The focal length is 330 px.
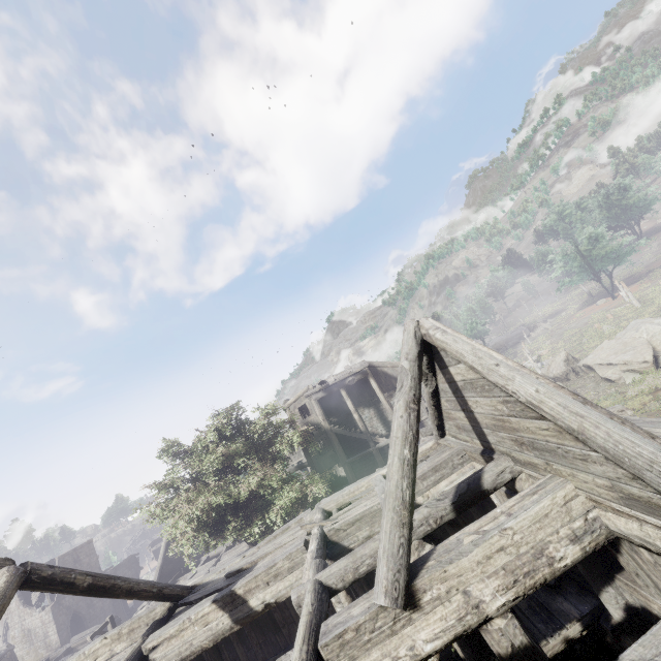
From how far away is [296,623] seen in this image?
10070 mm

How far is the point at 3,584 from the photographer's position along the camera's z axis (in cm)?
588

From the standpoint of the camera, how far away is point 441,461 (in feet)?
27.6

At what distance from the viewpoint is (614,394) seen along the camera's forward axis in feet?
58.1

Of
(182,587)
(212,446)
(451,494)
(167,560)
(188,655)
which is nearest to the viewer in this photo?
(451,494)

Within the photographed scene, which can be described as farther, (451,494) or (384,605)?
(451,494)

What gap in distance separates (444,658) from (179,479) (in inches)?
565

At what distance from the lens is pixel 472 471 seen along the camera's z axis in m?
8.27

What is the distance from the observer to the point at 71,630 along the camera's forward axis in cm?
3884

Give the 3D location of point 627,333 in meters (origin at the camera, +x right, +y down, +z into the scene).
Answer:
(19.64, 0.17, 21.86)

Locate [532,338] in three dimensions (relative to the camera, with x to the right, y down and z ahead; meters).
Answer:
(32.72, 1.26, 53.56)

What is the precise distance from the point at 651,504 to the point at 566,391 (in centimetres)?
128

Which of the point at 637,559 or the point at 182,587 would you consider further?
the point at 182,587

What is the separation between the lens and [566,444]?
4258mm

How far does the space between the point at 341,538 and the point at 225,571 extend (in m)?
4.48

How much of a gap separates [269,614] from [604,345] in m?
25.2

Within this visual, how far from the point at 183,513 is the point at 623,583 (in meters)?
16.3

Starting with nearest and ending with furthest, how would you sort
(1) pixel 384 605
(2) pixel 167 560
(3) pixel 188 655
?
(1) pixel 384 605 → (3) pixel 188 655 → (2) pixel 167 560

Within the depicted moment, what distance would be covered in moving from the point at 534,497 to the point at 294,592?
446cm

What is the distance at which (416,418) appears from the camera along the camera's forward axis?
223 inches

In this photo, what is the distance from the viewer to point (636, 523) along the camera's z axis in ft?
12.7

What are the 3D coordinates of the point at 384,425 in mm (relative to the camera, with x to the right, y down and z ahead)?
(4235, 7381, 25812)

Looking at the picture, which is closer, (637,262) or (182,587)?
(182,587)
